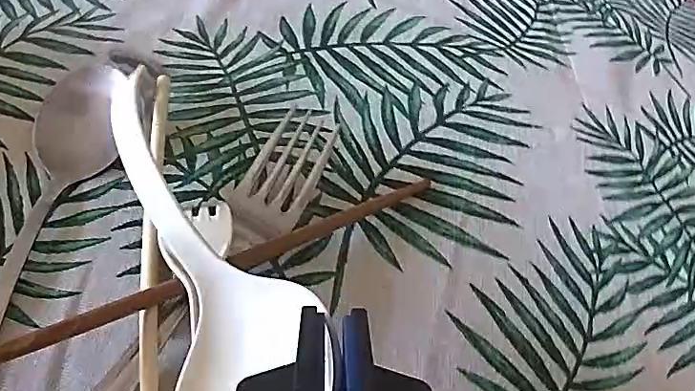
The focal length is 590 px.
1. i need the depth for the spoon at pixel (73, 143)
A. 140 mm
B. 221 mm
B
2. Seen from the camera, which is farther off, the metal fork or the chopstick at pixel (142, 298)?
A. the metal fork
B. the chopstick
A
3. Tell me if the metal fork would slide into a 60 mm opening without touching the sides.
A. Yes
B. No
A
